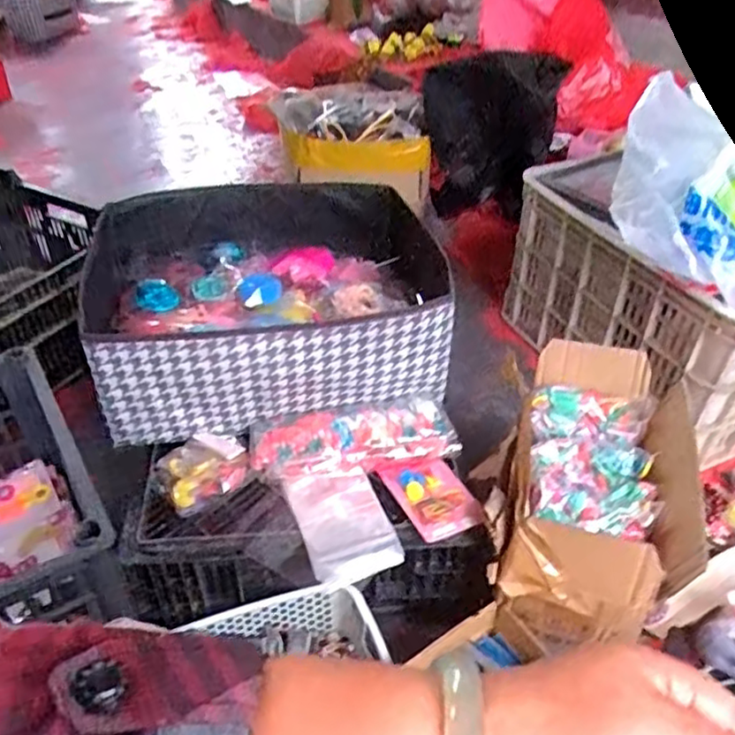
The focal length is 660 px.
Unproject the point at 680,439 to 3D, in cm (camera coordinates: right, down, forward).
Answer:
(35.3, 8.1, 74.3)

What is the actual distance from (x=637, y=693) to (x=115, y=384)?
616mm

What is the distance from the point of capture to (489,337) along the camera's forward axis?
1300 mm

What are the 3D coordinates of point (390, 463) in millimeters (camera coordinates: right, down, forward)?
(28, 113, 778)

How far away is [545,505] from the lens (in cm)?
70.6

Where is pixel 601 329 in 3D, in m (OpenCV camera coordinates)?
(0.392, -0.065, 1.105)

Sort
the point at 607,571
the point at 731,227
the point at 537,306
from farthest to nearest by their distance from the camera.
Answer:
the point at 537,306, the point at 731,227, the point at 607,571

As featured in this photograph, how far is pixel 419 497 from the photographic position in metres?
0.736

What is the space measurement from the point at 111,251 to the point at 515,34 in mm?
1130

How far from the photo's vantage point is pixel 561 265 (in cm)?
112.6

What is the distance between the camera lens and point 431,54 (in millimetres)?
2043

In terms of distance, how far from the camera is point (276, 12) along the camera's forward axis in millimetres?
2122

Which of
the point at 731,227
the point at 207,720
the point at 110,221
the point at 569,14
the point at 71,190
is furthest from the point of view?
the point at 71,190

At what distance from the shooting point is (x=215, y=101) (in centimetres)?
235.4

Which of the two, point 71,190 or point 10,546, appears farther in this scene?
point 71,190

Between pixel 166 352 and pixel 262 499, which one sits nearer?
pixel 166 352

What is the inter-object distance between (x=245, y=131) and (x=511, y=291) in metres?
1.229

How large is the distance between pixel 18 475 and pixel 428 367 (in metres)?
0.572

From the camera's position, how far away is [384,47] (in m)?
1.995

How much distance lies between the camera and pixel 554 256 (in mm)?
1135

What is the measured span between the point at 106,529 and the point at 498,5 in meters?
1.420

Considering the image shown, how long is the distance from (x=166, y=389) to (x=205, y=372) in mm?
51

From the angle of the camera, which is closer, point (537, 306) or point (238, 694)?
point (238, 694)
